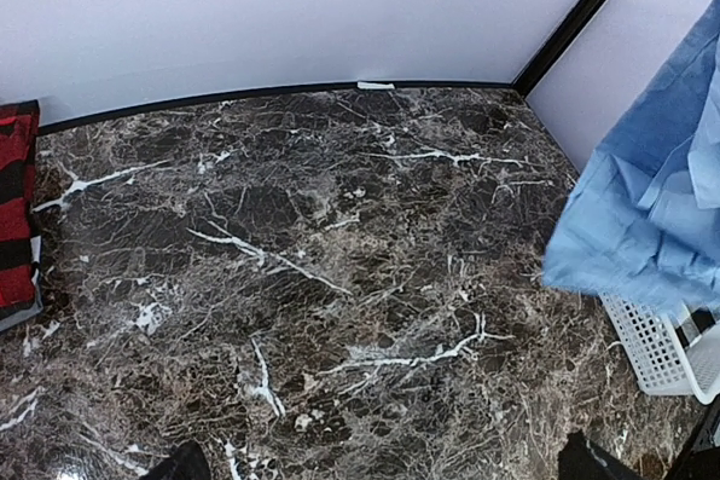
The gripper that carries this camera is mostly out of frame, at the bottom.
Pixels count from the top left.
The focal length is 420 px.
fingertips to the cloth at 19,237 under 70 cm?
Yep
